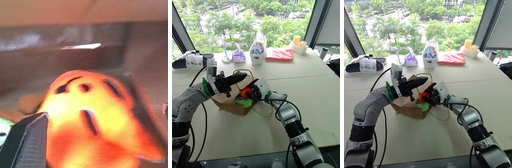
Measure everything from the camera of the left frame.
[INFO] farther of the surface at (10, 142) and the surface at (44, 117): the surface at (44, 117)
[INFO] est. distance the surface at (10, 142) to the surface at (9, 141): 1 millimetre
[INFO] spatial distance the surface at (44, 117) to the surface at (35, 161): 26 millimetres
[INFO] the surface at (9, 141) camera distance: 76 millimetres
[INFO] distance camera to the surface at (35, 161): 82 millimetres
